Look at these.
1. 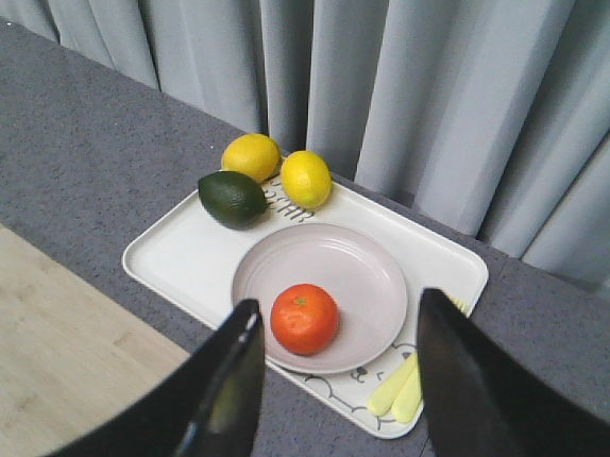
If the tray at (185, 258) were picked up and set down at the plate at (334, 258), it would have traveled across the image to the right.
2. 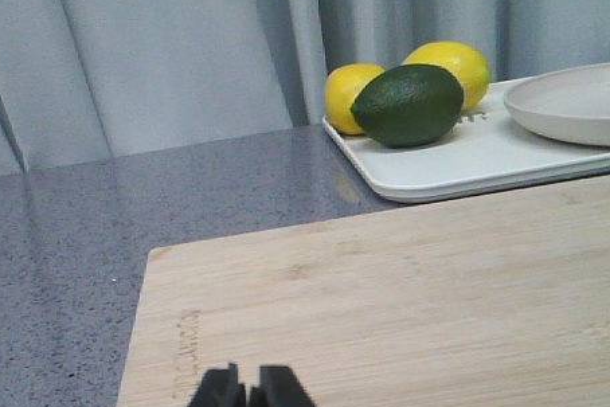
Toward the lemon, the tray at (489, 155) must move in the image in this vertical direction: up.
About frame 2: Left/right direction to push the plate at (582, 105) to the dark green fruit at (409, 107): left.
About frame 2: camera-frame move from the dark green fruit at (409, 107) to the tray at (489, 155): 2.2 inches to the right, 1.5 inches down and 0.5 inches back
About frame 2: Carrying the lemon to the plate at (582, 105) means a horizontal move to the right in the frame.
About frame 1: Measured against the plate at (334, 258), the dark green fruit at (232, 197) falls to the left in the image.
